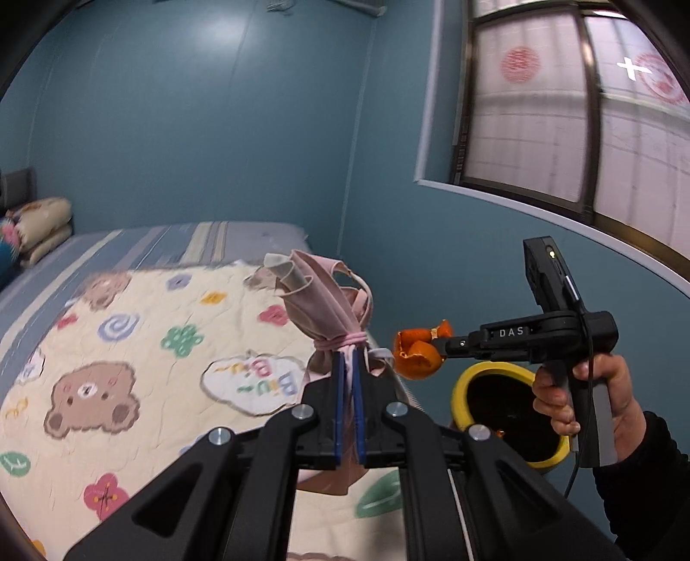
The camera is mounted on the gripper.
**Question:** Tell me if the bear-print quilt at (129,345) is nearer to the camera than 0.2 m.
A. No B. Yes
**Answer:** A

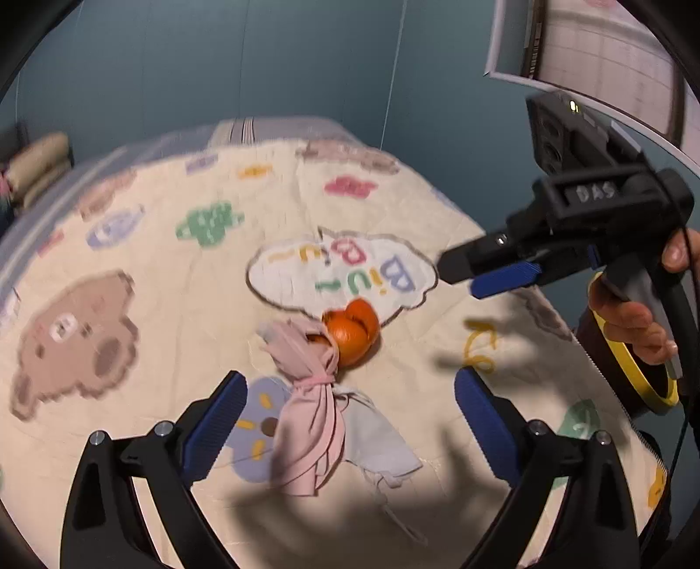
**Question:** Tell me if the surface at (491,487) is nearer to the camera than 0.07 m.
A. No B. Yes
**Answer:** A

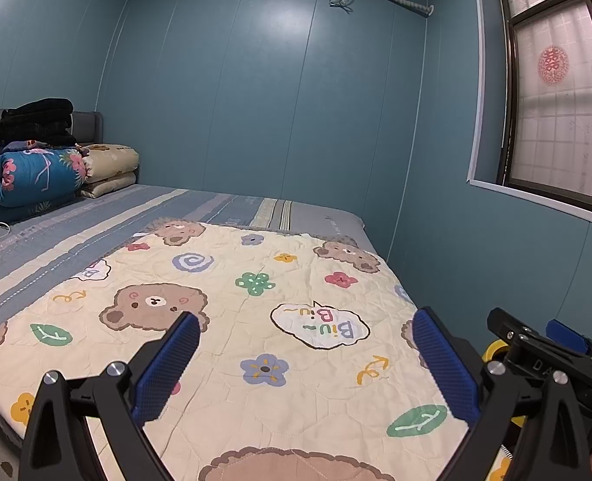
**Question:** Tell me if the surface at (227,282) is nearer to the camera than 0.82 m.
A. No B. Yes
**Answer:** B

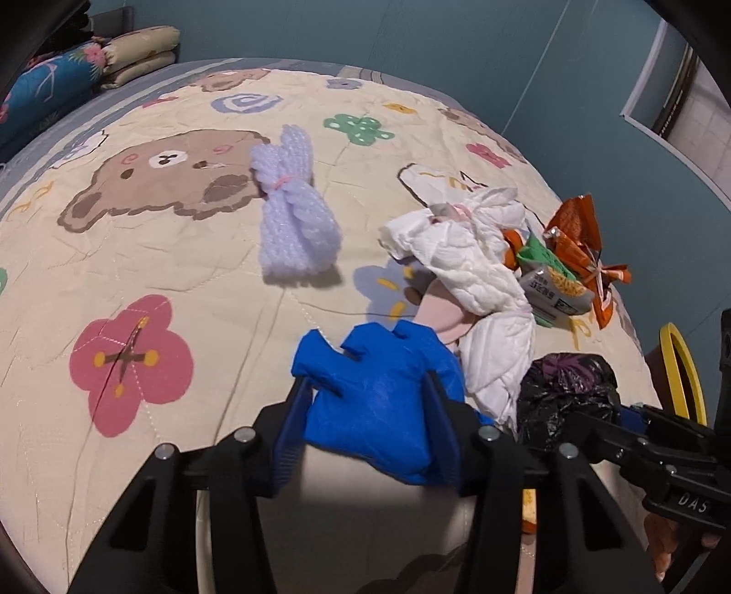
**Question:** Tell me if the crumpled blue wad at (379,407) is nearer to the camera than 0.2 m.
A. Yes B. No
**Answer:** A

